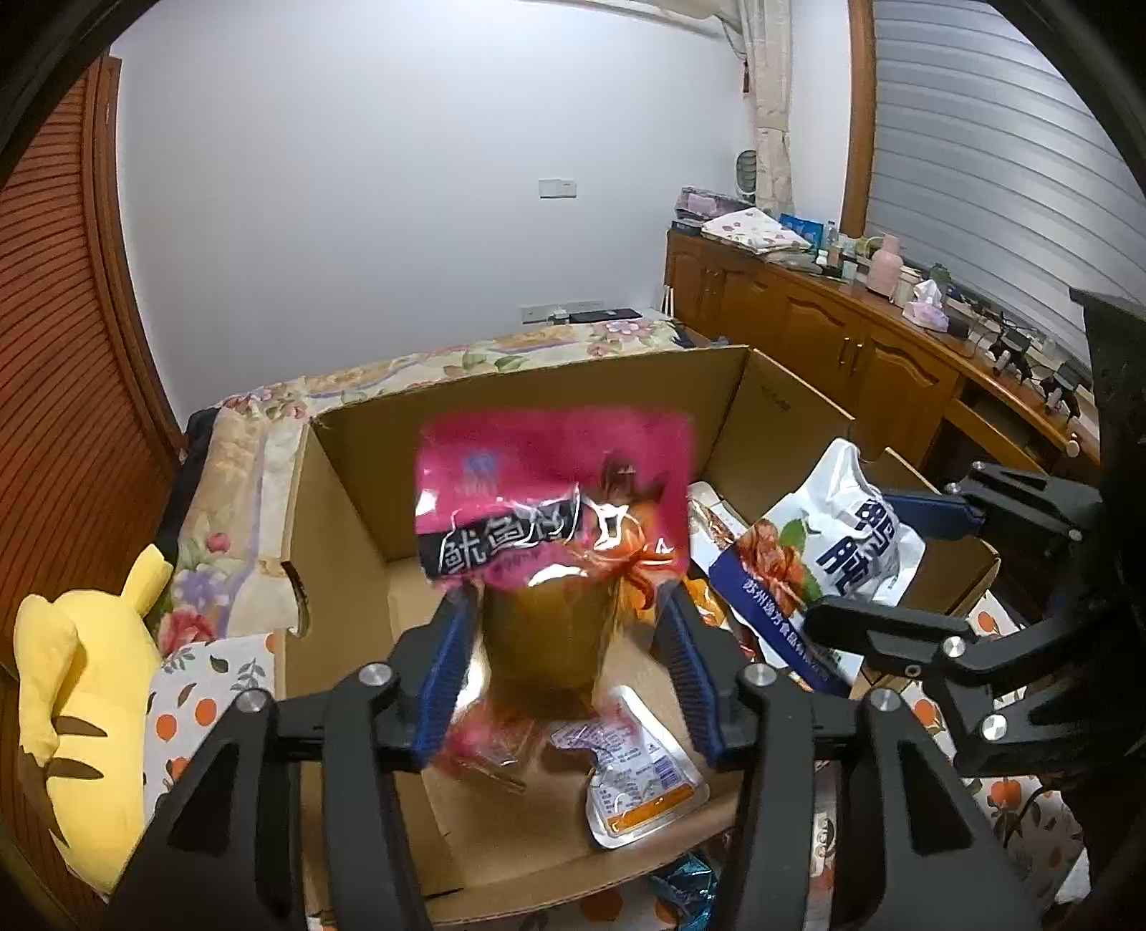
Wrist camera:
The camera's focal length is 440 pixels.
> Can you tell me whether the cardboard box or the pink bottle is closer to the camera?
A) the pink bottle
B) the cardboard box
B) the cardboard box
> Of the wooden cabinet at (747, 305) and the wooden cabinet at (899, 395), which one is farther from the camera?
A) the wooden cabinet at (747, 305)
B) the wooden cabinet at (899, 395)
A) the wooden cabinet at (747, 305)
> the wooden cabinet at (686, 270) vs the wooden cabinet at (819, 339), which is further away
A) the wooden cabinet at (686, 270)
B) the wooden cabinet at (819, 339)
A) the wooden cabinet at (686, 270)
